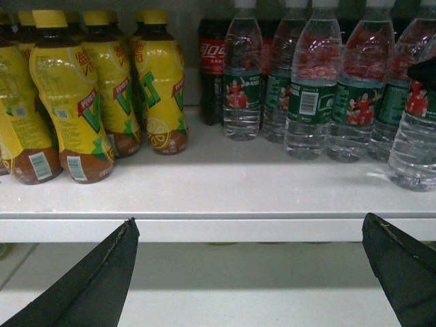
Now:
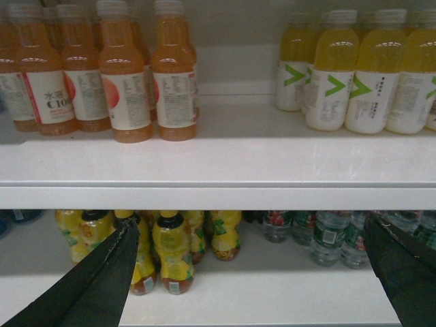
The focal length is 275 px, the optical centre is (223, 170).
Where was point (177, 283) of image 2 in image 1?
[78, 159]
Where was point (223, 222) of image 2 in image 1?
[153, 78]
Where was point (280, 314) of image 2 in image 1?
[231, 204]
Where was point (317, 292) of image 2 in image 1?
[290, 184]
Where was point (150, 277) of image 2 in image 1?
[41, 153]
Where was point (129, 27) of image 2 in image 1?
out of view
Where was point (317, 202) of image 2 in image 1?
out of view
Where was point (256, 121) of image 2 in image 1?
out of view
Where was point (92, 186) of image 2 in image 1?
out of view
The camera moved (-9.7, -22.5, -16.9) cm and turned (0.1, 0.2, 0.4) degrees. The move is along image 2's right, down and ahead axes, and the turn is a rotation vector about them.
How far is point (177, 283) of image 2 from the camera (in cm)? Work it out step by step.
In image 1: (78, 159)
Lens distortion: small
With the camera's turn undone = (78, 159) rotated by (-0.1, -0.2, -0.4) degrees = (77, 160)
Disparity in y = 160 - 283 = -123 px
Pixels from centre = 160 - 170 = -10 px
Depth = (focal length * move down - pixels from centre * move ahead) / disparity = (275 * (-22.5) - (-10) * (-16.9)) / (-123) = (-6187.5 - 169) / (-123) = -6356.5 / (-123) = 51.7 cm
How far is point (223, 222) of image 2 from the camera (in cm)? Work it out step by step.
In image 1: (153, 78)
Lens distortion: small
With the camera's turn undone = (153, 78) rotated by (-0.1, -0.2, -0.4) degrees = (151, 79)
Disparity in y = 79 - 222 = -143 px
Pixels from centre = 79 - 170 = -91 px
Depth = (focal length * move down - pixels from centre * move ahead) / disparity = (275 * (-22.5) - (-91) * (-16.9)) / (-143) = (-6187.5 - 1537.9) / (-143) = -7725.4 / (-143) = 54.0 cm
